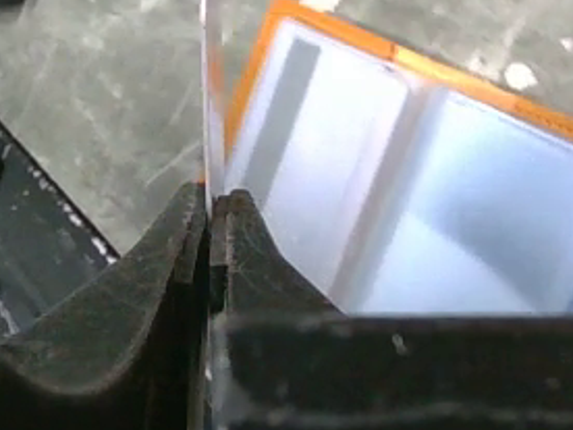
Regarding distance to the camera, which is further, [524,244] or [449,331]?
[524,244]

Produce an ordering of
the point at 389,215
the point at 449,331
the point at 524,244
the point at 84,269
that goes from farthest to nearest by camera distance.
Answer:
the point at 84,269, the point at 389,215, the point at 524,244, the point at 449,331

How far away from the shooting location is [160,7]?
32.6cm

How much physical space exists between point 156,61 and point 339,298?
5.42 inches

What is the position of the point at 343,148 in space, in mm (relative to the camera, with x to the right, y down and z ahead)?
(17, -20, 243)

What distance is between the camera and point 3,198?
0.395m

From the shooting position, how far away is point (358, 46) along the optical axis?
0.830ft

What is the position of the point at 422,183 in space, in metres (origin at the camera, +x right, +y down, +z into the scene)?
(0.037, -0.009, 0.226)

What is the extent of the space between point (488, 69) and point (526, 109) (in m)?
0.018

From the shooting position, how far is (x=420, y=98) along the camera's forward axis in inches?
9.00

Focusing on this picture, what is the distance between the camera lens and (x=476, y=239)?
217 mm

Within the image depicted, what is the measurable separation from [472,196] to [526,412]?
7.44 inches

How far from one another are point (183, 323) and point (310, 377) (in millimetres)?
57

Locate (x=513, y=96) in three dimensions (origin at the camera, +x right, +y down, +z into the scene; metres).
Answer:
(0.061, -0.032, 0.220)

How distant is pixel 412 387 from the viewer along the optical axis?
34mm

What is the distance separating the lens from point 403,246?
0.755 feet

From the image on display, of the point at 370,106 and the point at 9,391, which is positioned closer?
the point at 9,391

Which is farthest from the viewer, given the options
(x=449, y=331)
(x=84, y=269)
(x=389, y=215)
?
(x=84, y=269)

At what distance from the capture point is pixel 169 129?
31.8 cm

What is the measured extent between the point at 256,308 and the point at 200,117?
222 millimetres

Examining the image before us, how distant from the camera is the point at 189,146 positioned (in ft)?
1.012

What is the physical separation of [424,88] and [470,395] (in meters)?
0.204

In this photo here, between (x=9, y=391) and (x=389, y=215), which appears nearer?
(x=9, y=391)
